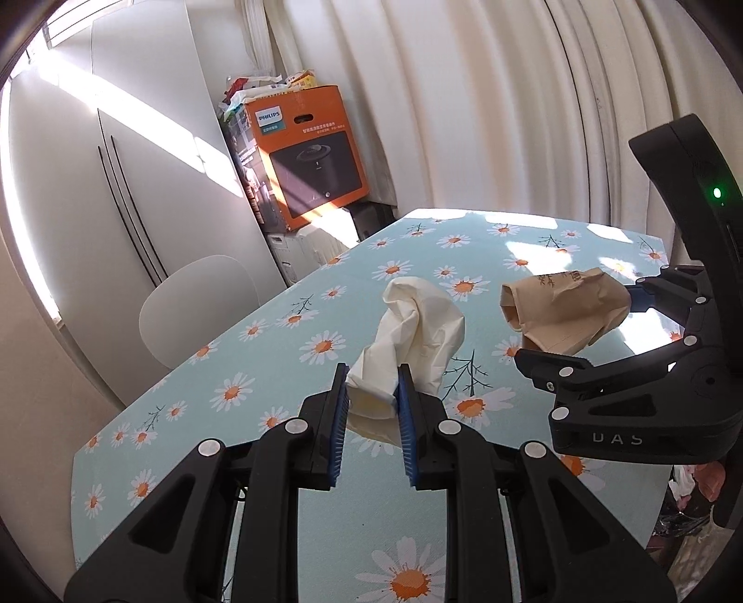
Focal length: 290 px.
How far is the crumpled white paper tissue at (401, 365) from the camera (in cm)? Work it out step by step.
True size ≈ 8.2 cm
Edge pixels: (370, 439), (437, 285)
Apparent size = sqrt((437 - 370)^2 + (439 - 285)^2) = 168 px
Depth = focal length * true size / apparent size = 290 * 8.2 / 168 = 14.2 cm
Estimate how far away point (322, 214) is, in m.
1.09
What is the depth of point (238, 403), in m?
0.30
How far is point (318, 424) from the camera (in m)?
0.08
